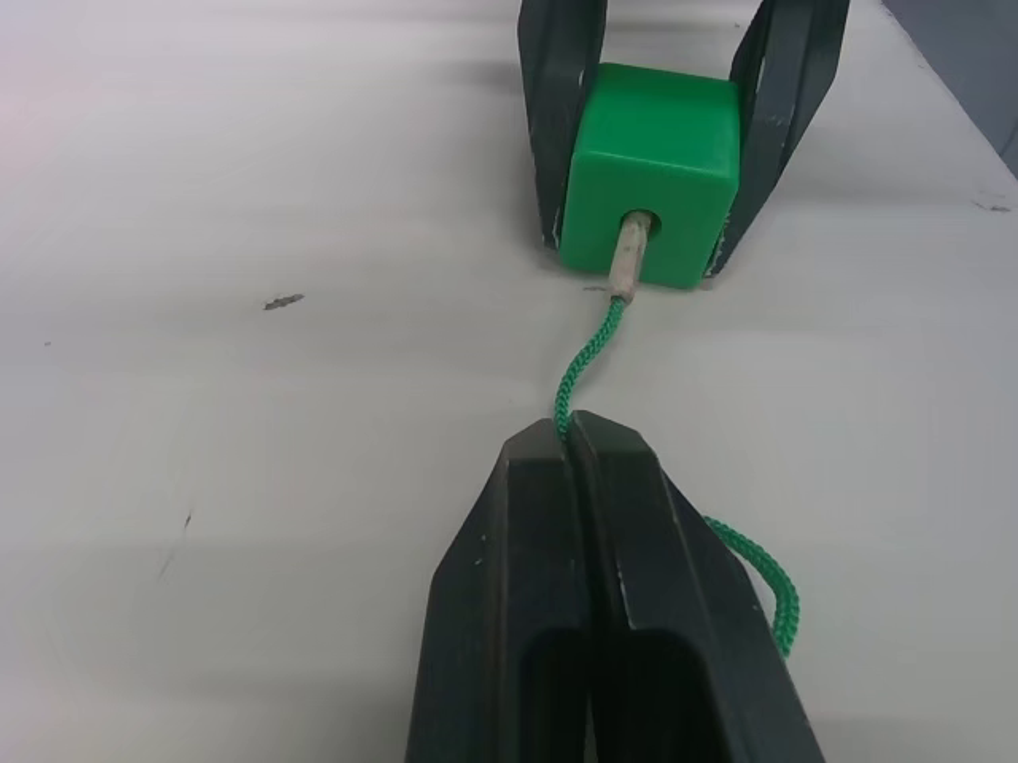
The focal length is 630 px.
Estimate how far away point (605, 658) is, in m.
0.061
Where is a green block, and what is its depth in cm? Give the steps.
Position in the image: (656, 150)
Edges: (571, 163), (736, 189)
Apparent span = √((736 − 571)² + (189 − 163)²) = 167 px
Actual span ≈ 2.8 cm
Distance = focal length × actual span / apparent span = 630 × 2.8 / 167 = 10.6 cm
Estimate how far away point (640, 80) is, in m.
0.118
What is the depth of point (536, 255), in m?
0.127
